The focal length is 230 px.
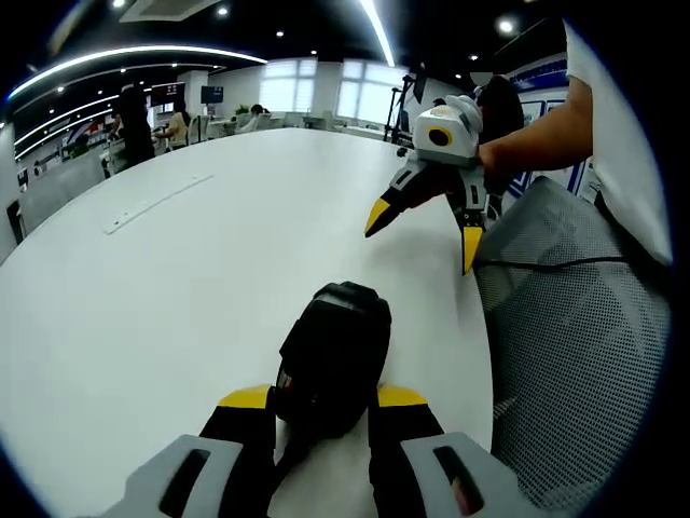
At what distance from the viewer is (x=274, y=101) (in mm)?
4440

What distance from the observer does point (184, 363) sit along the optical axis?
145 millimetres

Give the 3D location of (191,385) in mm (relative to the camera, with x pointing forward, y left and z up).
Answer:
(132, 106, -83)

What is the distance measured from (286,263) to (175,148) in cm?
357.2

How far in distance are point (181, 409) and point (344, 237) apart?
27.5 centimetres

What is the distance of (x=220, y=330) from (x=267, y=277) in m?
0.078

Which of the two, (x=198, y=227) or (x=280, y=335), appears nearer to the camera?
(x=280, y=335)

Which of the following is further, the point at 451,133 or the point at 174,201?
the point at 174,201

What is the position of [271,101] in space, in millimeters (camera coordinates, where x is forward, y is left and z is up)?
(4435, 1566, 4368)

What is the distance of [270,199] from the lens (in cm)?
38.6

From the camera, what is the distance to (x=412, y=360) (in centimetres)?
17.8

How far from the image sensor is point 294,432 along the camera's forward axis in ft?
0.407

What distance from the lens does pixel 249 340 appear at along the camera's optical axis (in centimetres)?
17.4

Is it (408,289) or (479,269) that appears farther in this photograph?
(479,269)

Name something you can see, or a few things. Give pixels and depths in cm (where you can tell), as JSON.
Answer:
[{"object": "grey mesh chair", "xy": [561, 323]}, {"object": "tape measure", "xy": [337, 350], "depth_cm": 9.0}]

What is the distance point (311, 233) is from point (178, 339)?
215 millimetres

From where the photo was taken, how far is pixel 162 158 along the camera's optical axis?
2.223 feet

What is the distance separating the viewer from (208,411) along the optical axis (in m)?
0.121
